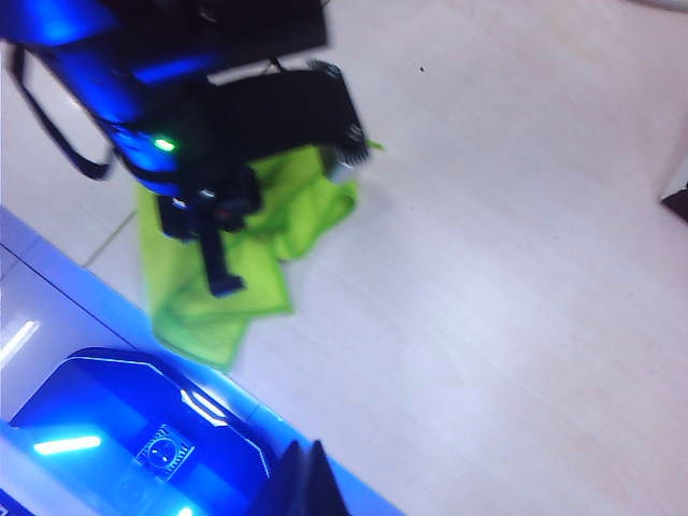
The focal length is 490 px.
The depth of the spot at pixel column 87, row 345 exceeds that of the spot at pixel column 462, row 405 by 67.0 centimetres.
Relative to the camera, the spot at pixel column 339, row 247 sits at a depth of 37.6 centimetres.
The estimated depth of the spot at pixel column 590, row 398 from the camera is 37.2 centimetres.
The estimated distance from the spot at pixel column 256, row 283 to the spot at pixel column 590, row 398 is 26.6 centimetres.
Measured from the camera, the spot at pixel column 539, row 209 is 39.9 centimetres away.
In this image, the depth of the spot at pixel column 256, row 283 is roughly 35.6 centimetres.
